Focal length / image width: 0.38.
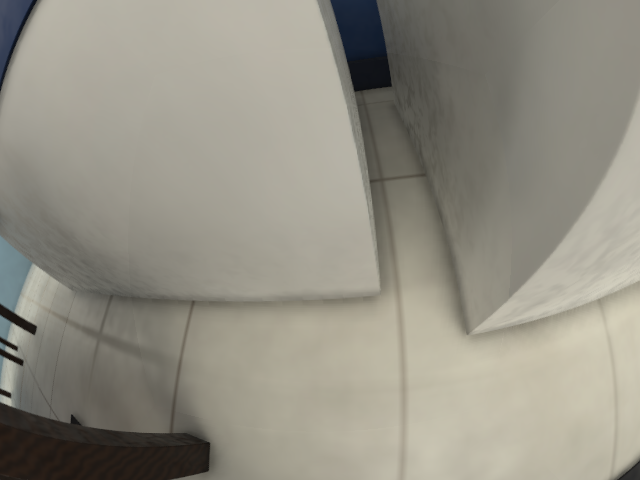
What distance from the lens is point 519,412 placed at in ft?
0.643

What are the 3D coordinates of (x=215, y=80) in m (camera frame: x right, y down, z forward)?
(-0.062, -0.095, 0.115)

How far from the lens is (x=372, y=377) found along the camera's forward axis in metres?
0.299

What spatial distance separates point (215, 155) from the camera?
0.163m

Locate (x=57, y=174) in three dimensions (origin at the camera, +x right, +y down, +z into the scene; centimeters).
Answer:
(-31.3, -7.8, 16.1)

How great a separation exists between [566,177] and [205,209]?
0.281 metres

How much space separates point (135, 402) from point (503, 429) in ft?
2.235

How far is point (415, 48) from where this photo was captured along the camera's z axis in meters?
0.299

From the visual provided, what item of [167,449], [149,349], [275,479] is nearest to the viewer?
[167,449]

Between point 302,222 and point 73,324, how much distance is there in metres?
1.032

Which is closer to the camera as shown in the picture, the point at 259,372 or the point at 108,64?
the point at 108,64

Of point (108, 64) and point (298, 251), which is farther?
point (298, 251)

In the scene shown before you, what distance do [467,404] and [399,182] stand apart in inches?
16.89

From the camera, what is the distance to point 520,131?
121 millimetres

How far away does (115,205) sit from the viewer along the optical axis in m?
0.210

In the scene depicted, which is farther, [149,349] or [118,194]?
[149,349]

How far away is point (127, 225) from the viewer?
0.242 m

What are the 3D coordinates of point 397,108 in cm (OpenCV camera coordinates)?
(24.1, -40.8, 65.6)

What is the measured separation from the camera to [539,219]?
0.391 ft

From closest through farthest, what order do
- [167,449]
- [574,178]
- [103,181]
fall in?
[574,178] → [103,181] → [167,449]

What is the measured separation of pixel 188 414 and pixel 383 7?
3.168 ft

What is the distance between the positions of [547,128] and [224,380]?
498mm

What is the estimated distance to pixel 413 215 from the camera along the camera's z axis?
1.420 feet
